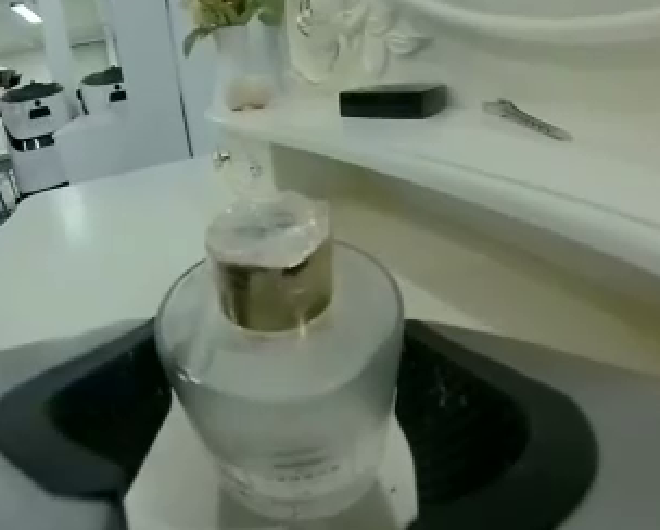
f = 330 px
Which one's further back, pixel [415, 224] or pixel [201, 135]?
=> Pixel [201, 135]
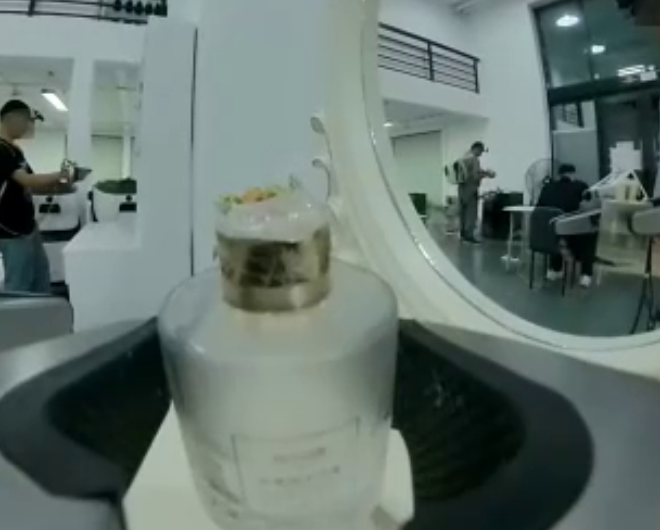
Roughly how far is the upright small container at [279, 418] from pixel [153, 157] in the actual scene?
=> 1581 millimeters
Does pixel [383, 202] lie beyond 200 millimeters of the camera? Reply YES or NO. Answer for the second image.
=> YES
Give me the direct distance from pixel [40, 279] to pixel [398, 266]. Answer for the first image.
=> 282 millimeters
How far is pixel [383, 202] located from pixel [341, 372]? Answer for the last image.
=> 318 millimeters
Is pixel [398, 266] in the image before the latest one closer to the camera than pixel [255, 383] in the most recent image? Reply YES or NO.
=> NO
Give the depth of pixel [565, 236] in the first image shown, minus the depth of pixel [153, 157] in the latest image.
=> -1238 millimeters
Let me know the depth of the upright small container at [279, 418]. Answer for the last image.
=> 75 millimeters
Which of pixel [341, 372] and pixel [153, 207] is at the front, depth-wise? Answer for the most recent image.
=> Pixel [341, 372]
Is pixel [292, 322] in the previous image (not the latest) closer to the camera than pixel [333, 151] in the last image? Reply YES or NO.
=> YES
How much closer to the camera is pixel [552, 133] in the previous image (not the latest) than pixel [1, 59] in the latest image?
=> 1760 millimeters
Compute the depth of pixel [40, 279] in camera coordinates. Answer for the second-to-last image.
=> 217 millimeters
